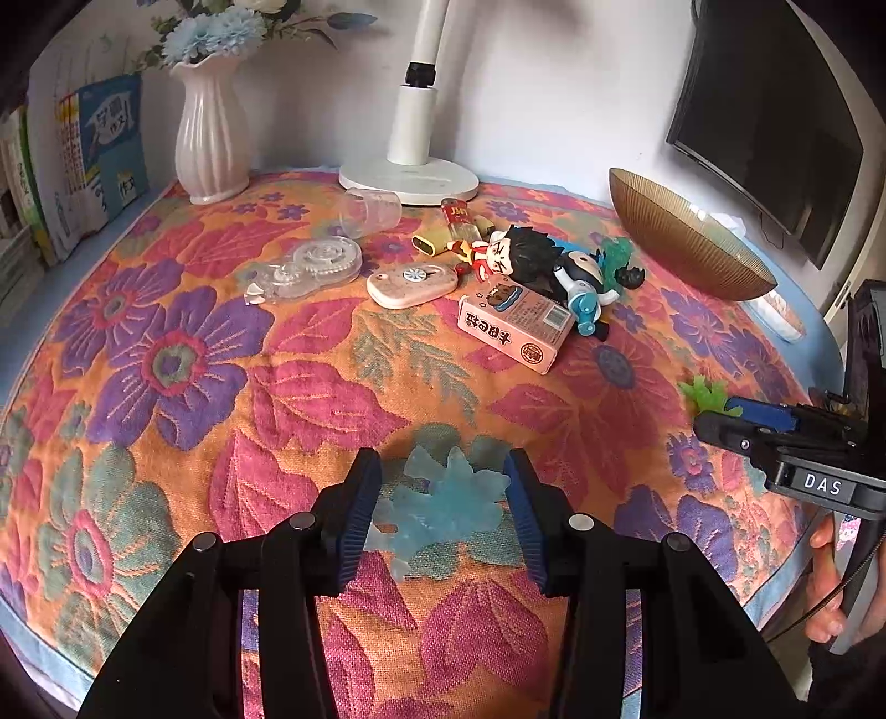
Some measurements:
> Is the small printed box at (512,318) too wide to fit between gripper fingers that open to 0.11 meters?
No
> Does the flowered cloth at (170,410) need moving right or left to be centred horizontally in the frame?
Right
> To get to the flowered cloth at (170,410), which way along the depth axis does the ribbed white vase move, closer to the camera or farther from it?
Closer
> Thinking about the small printed box at (512,318), would the white desk lamp need to go farther away from the camera or closer to the camera to end up in the same spot?
Closer
> Consider the flowered cloth at (170,410). Is the small printed box at (512,318) to its right or its left in the image?
Right
> Toward which side of the frame must the ribbed white vase be moved to get to the white desk lamp? Say left or right.
Right
> Up or down in the image: which way must the white desk lamp move to reach the small printed box at (512,318)?
Down
> Image question: is the flowered cloth at (170,410) up or down from the white desk lamp?
Down
